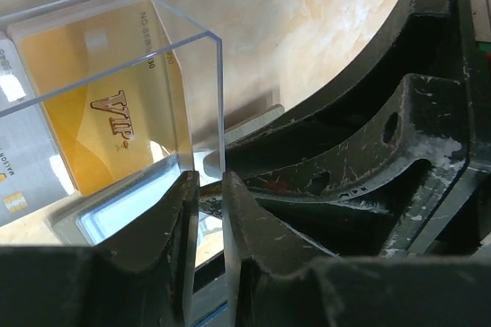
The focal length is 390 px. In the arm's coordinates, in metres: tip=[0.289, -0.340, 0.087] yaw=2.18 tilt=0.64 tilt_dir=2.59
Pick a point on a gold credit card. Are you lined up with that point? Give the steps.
Gold credit card: pixel (117, 119)
Going straight down, the gripper lands at: (145, 118)
Gap right in the picture ≈ -0.014 m
Gap up in the picture ≈ 0.005 m
Picture right, in the arm's axes = (cos(yaw), sin(yaw)) = (cos(2.18), sin(2.18)) = (-0.572, 0.820)
Picture up, in the arm's axes = (-sin(yaw), cos(yaw)) = (-0.820, -0.572)
Move = gap right × picture right + gap up × picture up = -0.014 × (-0.572, 0.820) + 0.005 × (-0.820, -0.572) = (0.004, -0.014) m
Target = tip + move = (0.289, -0.340) + (0.004, -0.014) = (0.293, -0.354) m
Length of the move = √(0.004² + (-0.014)²) = 0.015 m
Lined up (within 0.02 m)? 0.015 < 0.02, so yes
